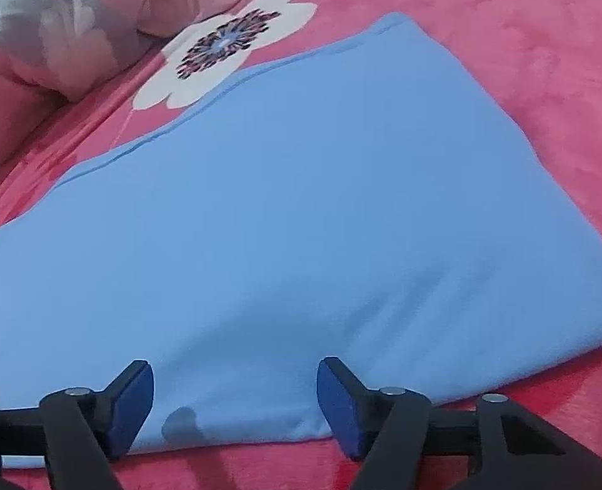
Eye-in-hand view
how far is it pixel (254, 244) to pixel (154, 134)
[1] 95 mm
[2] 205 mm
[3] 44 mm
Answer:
[2]
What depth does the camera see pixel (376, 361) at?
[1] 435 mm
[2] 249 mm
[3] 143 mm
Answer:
[3]
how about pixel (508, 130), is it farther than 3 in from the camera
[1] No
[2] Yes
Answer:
[2]
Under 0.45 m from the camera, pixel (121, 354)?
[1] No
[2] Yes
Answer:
[2]
